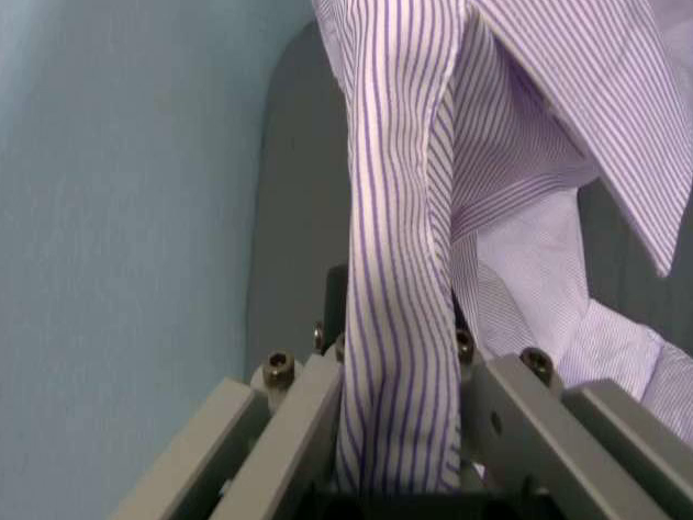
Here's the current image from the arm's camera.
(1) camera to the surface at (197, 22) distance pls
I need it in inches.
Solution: Depth: 22.6 in.
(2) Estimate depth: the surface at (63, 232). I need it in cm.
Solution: I'd estimate 37.8 cm.
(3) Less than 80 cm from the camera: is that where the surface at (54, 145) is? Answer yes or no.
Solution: yes
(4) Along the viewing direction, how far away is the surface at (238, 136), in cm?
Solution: The surface at (238, 136) sits about 65.2 cm away.
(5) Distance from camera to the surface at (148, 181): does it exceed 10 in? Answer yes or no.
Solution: yes
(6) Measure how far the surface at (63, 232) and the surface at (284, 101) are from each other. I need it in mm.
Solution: About 445 mm apart.
